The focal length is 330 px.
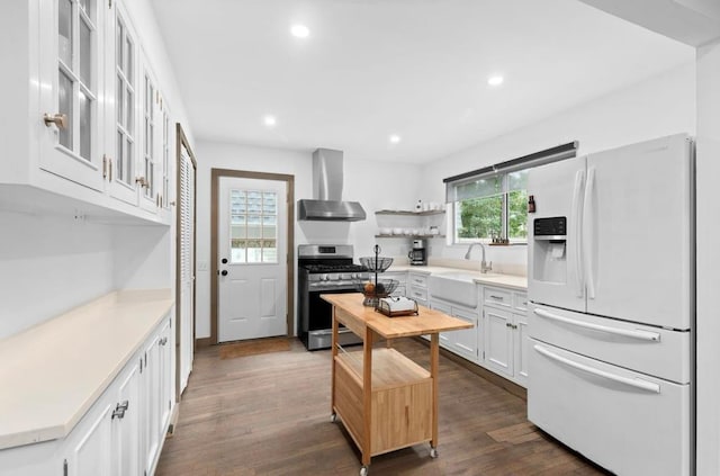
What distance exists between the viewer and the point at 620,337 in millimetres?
1819

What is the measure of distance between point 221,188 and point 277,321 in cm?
187

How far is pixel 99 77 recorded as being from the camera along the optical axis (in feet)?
3.71

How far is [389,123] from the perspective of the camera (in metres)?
3.53

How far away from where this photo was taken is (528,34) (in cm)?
199

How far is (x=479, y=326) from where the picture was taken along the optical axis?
3.24 meters

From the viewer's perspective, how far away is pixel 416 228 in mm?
5215

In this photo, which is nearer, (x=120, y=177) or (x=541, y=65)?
(x=120, y=177)

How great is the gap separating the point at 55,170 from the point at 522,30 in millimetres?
2300

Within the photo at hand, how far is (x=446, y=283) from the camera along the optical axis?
3.70m

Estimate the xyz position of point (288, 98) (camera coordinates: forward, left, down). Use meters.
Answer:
(2.92, 0.62, -1.22)

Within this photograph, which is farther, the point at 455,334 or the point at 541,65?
the point at 455,334

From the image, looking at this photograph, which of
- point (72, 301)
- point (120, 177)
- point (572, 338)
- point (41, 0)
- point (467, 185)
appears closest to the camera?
point (41, 0)

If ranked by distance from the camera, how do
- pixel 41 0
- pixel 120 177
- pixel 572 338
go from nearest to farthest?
pixel 41 0
pixel 120 177
pixel 572 338

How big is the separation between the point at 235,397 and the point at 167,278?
4.03 feet

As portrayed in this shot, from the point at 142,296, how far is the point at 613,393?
9.42 feet

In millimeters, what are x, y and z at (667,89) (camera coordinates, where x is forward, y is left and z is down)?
(2422, -2229, -1076)

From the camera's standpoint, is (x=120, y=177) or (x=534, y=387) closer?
(x=120, y=177)

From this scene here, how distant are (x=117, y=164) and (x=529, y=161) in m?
3.48

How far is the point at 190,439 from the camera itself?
221cm

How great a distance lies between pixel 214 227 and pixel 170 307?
2294 mm

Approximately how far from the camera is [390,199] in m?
5.18

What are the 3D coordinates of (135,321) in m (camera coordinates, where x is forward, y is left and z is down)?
(1.66, 1.11, 0.41)
